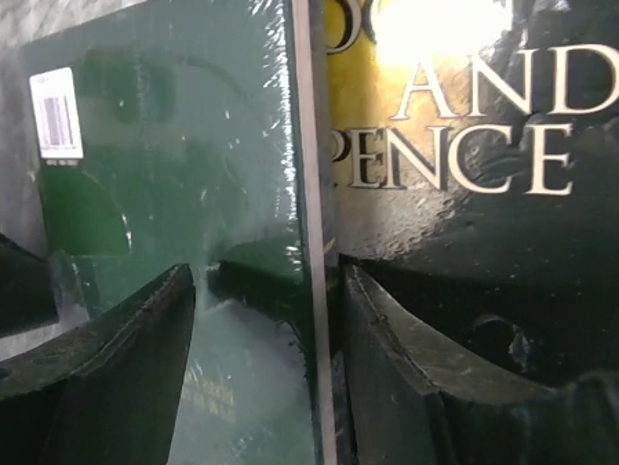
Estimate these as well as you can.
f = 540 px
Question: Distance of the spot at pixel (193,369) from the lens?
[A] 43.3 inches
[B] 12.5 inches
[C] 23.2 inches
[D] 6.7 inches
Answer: [D] 6.7 inches

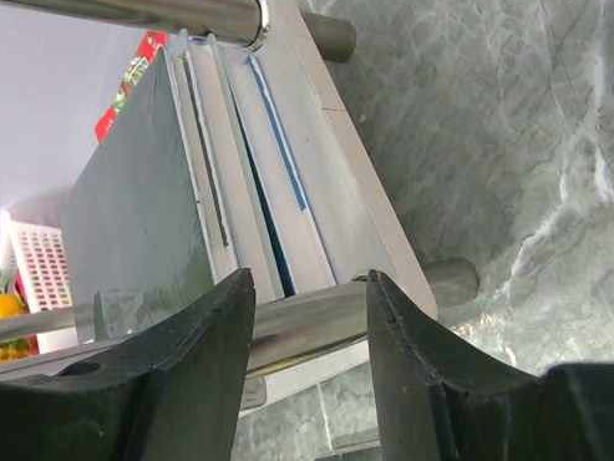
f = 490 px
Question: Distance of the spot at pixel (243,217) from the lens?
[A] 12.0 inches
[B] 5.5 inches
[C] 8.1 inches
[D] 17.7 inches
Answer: [C] 8.1 inches

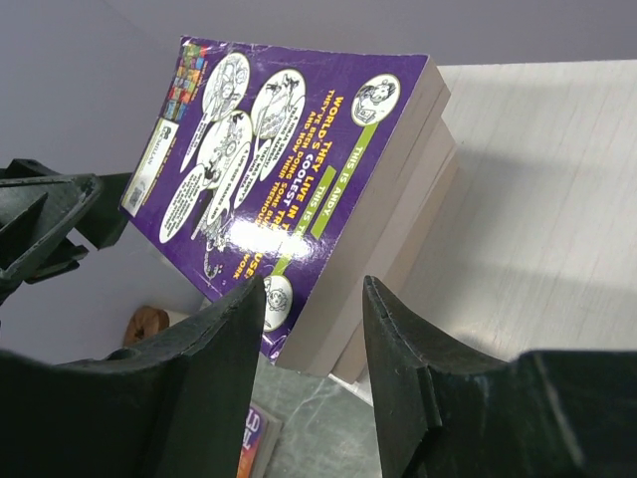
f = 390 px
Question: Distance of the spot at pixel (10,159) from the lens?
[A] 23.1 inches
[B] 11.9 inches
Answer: [A] 23.1 inches

